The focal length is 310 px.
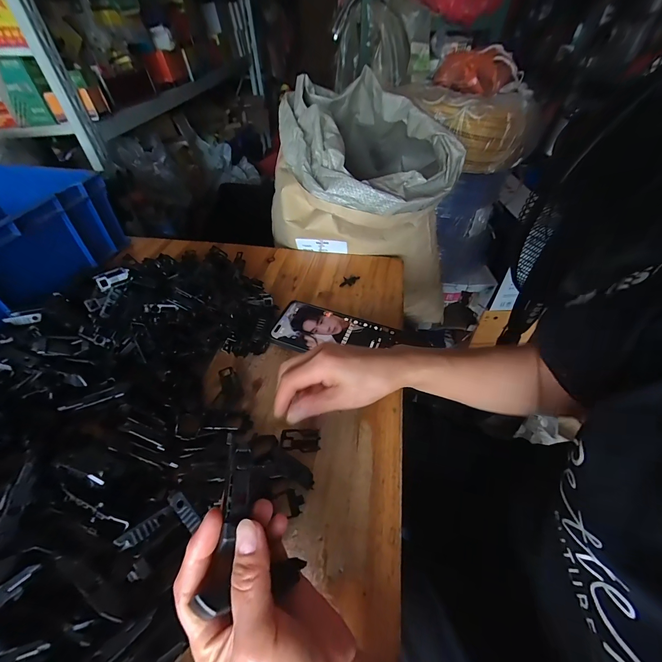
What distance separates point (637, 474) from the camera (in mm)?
183

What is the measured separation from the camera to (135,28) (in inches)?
37.81

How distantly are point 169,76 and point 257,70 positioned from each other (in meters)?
1.002

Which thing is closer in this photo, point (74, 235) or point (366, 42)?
point (74, 235)

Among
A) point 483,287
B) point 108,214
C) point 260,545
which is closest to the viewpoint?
point 260,545

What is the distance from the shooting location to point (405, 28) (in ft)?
2.202

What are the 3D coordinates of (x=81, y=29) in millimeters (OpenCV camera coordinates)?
(-632, -763, 792)

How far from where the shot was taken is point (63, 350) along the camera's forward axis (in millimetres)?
339

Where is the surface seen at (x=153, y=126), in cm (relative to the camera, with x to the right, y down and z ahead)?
(-62.1, -71.4, 109.3)

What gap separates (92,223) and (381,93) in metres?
0.530

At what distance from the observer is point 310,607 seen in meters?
0.189

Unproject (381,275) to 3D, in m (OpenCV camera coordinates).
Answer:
(0.082, -0.090, 0.508)

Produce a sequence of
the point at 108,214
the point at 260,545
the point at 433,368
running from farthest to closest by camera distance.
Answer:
the point at 108,214 > the point at 433,368 > the point at 260,545

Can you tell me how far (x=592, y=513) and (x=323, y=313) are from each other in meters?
0.321

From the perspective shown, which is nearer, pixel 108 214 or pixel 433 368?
pixel 433 368

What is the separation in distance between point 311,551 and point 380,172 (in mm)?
796

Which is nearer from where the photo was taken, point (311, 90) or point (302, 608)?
point (302, 608)

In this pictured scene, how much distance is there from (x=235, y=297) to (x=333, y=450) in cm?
23.6

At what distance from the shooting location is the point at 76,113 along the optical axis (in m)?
0.774

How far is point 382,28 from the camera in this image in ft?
2.235

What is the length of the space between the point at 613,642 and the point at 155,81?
5.349 feet

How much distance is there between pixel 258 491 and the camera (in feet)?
0.884

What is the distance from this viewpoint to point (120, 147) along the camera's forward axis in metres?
0.942
